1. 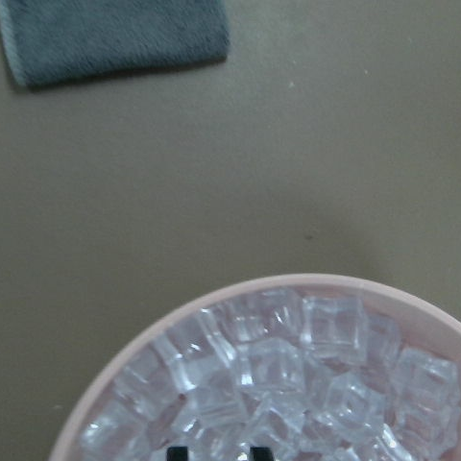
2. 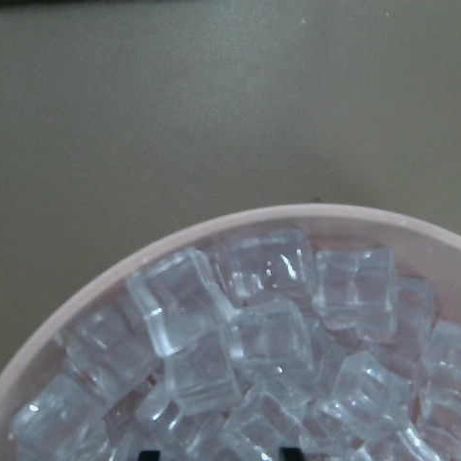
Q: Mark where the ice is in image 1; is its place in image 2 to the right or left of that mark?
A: left
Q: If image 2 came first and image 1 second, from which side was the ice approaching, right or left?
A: left
